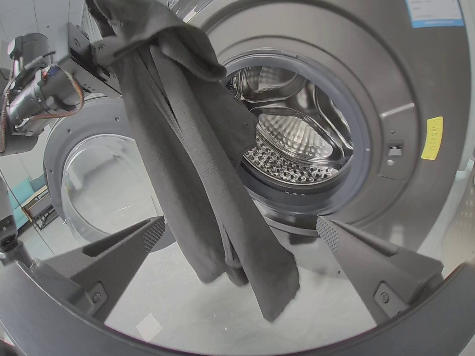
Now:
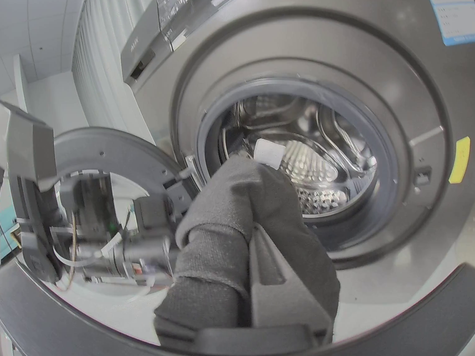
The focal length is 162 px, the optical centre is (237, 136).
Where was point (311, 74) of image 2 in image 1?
[293, 51]
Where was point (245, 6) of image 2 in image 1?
out of view
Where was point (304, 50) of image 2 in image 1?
[287, 30]
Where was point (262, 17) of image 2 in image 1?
[253, 2]
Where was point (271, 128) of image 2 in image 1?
[272, 103]
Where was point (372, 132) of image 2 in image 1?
[344, 103]
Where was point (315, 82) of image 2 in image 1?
[296, 57]
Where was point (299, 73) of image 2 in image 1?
[283, 50]
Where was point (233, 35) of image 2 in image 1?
[230, 16]
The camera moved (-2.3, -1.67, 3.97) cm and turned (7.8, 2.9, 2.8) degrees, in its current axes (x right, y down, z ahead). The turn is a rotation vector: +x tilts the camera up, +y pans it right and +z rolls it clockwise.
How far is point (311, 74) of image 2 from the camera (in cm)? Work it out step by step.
In image 1: (293, 51)
Lens distortion: too large to triangulate
Depth by eye ≈ 15.3 cm
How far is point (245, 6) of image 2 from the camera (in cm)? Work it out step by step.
In image 1: out of view, so can't triangulate
Depth by eye ≈ 14.7 cm
